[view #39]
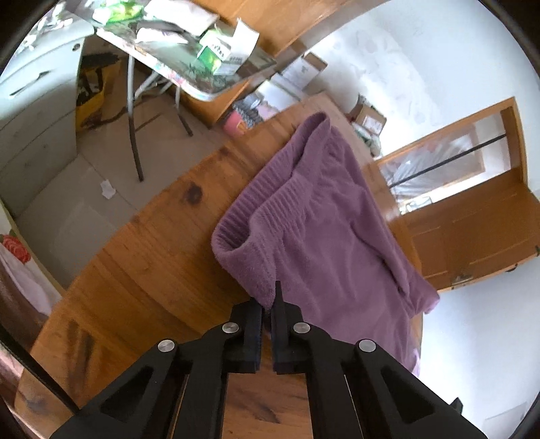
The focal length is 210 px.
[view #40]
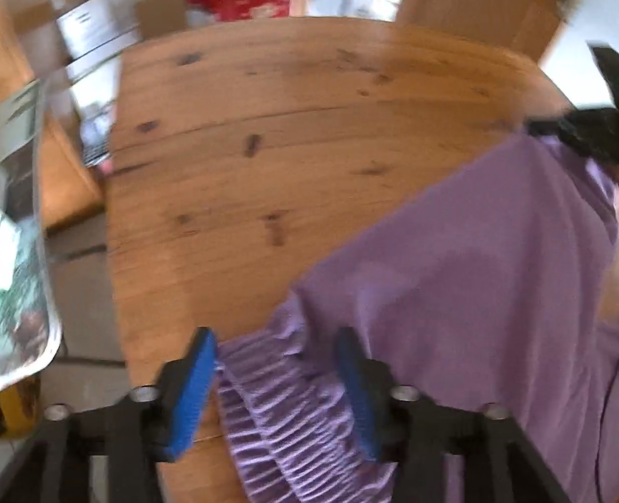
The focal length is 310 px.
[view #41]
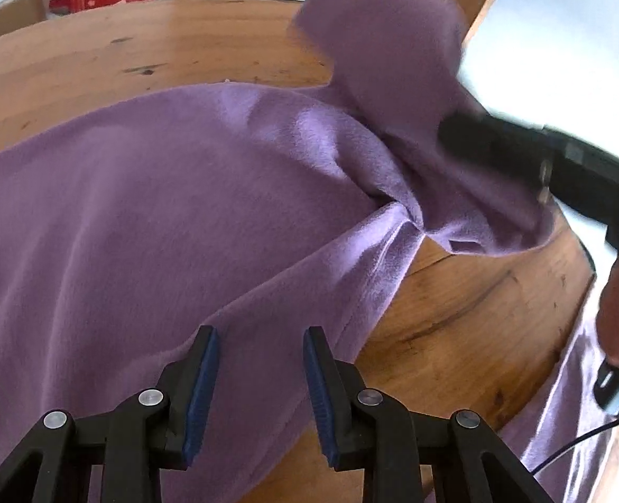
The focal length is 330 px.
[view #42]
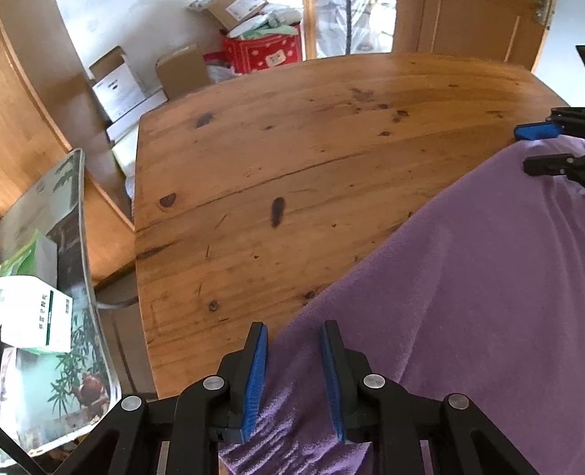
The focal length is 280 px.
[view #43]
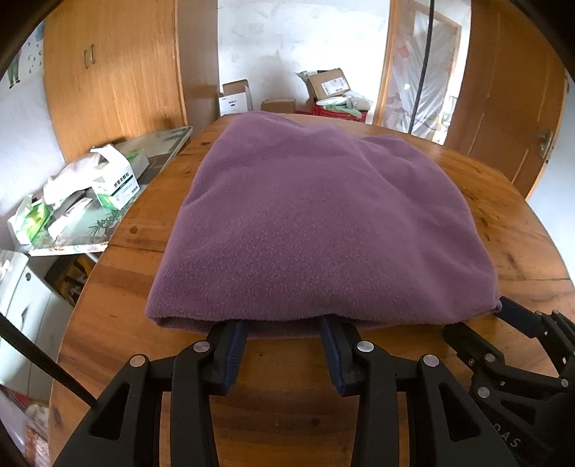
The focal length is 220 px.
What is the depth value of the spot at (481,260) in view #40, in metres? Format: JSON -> {"answer_m": 0.168}
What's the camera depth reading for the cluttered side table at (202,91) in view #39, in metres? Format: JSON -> {"answer_m": 0.341}
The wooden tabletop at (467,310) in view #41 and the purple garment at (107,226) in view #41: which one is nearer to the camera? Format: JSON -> {"answer": "purple garment"}
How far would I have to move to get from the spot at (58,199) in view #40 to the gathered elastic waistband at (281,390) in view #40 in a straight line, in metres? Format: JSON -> {"answer_m": 0.974}
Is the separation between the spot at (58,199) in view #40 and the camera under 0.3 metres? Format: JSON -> {"answer": false}
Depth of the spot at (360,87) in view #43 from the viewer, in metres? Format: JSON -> {"answer_m": 1.013}
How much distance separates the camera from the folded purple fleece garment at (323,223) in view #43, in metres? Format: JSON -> {"answer_m": 0.111}
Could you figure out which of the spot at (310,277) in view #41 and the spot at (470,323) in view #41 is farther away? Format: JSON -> {"answer": "spot at (470,323) in view #41"}
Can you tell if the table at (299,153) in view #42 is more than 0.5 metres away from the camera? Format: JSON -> {"answer": false}
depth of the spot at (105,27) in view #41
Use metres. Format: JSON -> {"answer_m": 0.214}
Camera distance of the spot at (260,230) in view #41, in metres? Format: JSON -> {"answer_m": 0.153}
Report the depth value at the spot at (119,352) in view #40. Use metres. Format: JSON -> {"answer_m": 0.718}
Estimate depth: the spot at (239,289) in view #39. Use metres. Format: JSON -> {"answer_m": 0.137}
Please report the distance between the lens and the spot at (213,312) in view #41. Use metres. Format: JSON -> {"answer_m": 0.130}
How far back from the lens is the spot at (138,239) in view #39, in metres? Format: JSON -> {"answer_m": 0.102}
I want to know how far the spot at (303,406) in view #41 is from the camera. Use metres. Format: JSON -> {"answer_m": 0.124}
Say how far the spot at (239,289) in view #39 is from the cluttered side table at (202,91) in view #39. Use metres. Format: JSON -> {"answer_m": 0.404}
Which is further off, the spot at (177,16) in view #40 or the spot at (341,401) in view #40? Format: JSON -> {"answer": "spot at (177,16) in view #40"}
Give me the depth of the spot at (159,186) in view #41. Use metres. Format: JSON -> {"answer_m": 0.149}
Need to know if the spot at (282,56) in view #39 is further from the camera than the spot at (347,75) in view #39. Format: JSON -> {"answer": false}
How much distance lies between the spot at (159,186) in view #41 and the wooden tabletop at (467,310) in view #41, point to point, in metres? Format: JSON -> {"answer_m": 0.188}
